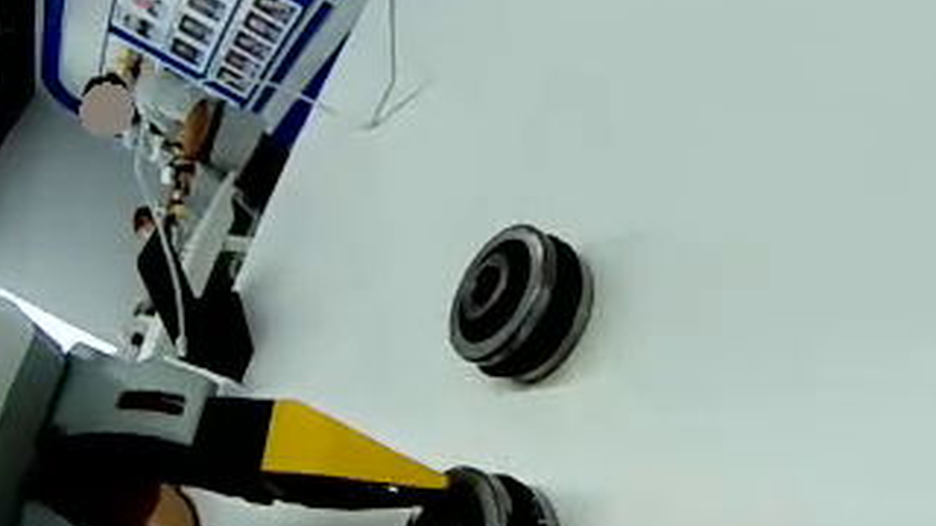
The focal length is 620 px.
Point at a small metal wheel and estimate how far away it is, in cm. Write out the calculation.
Position in the image: (525, 293)
Endpoints: (489, 372), (556, 238)
Apparent size = sqrt((556 - 489)^2 + (372 - 238)^2) = 150 px
Physical size: about 4.0 cm
Depth = focal length * physical size / apparent size = 620 * 4.0 / 150 = 16.5 cm
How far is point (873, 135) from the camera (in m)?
0.113
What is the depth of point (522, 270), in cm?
16.5
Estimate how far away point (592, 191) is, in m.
0.190
